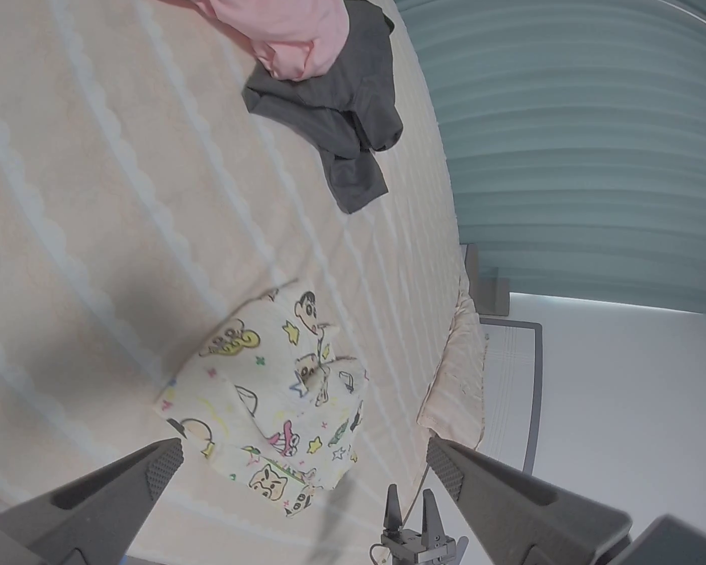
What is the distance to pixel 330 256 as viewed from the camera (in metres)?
0.359

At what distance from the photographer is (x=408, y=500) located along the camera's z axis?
2.630ft

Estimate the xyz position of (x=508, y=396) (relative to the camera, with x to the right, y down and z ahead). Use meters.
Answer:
(0.780, 0.521, 1.128)

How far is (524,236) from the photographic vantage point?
1472mm

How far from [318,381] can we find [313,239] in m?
0.173

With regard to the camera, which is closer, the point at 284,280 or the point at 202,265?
the point at 202,265

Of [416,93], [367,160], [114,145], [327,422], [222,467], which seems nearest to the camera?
[114,145]

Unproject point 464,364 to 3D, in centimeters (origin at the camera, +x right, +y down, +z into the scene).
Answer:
(46.5, 31.8, 101.3)

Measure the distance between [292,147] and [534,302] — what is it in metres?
1.814

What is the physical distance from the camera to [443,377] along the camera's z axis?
89.9cm

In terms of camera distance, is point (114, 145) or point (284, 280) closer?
point (114, 145)

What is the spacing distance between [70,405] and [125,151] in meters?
0.191

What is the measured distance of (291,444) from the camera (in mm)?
221

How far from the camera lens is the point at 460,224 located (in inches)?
63.53

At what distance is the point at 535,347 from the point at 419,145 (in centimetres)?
122.6

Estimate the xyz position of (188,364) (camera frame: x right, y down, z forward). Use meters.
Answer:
(-0.131, 0.064, 0.176)

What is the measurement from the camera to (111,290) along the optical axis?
0.134 m

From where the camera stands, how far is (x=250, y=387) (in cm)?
18.4

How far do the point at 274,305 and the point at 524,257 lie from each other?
5.876ft

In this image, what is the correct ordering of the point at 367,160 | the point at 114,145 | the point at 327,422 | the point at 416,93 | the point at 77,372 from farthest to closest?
the point at 416,93, the point at 367,160, the point at 327,422, the point at 114,145, the point at 77,372

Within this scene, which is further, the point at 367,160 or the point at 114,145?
the point at 367,160

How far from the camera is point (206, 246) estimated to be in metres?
0.204

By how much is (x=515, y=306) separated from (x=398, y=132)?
1.596 metres
